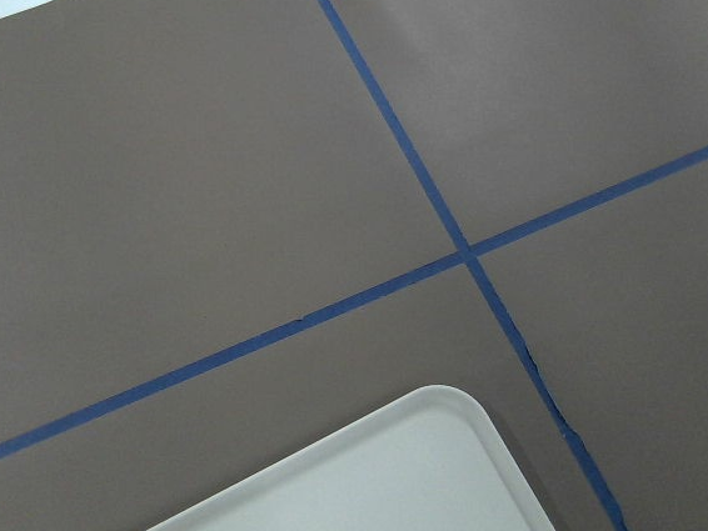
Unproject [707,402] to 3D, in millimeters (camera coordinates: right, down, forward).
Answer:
(235, 92, 388)

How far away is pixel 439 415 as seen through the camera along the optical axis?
1.275 ft

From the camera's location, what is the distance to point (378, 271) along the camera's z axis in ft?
1.417

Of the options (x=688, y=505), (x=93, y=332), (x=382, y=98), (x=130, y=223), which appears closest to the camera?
(x=688, y=505)

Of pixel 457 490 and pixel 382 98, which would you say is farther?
pixel 382 98

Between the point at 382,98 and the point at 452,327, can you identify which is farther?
the point at 382,98

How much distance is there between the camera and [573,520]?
0.363 metres

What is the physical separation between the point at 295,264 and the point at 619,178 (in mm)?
261

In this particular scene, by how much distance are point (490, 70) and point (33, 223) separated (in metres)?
0.398

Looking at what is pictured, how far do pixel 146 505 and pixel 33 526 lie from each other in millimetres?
74

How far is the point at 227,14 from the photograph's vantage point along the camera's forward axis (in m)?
0.536

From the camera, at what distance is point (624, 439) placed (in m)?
0.381

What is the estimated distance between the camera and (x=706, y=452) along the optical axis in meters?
0.376

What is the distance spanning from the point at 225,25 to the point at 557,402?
425 millimetres

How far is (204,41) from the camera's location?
20.63 inches

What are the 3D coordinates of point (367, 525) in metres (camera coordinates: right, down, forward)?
(0.008, 0.163, 0.364)

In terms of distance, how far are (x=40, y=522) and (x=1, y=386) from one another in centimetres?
9.9

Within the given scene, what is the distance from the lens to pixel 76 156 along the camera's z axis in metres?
0.480

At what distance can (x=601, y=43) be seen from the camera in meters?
0.509

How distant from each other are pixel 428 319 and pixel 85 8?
43.6 centimetres

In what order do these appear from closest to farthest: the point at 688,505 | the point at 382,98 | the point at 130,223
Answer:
the point at 688,505 → the point at 130,223 → the point at 382,98

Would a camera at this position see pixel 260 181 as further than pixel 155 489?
Yes

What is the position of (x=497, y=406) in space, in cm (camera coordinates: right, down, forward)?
(9.6, 9.5, 39.1)
